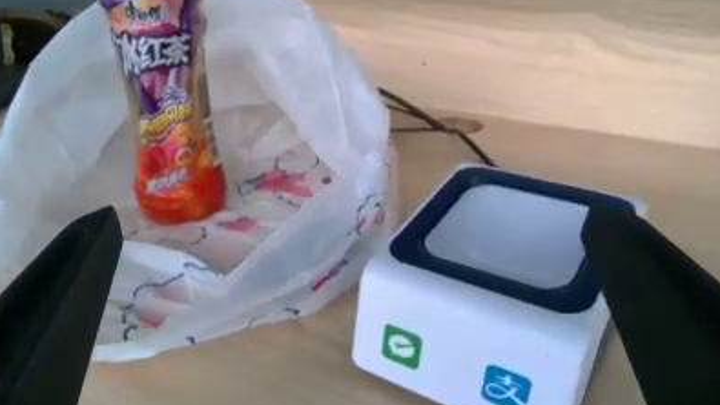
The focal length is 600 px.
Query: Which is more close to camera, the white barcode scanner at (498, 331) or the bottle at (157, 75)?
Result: the white barcode scanner
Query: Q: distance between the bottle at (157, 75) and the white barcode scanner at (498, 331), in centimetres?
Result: 25.3 centimetres
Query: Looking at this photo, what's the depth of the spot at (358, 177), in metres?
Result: 0.372 metres
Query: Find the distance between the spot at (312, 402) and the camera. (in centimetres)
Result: 26.7 centimetres
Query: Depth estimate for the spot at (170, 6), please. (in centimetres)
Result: 34.9 centimetres
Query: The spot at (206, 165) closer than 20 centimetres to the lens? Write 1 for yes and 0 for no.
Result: 0
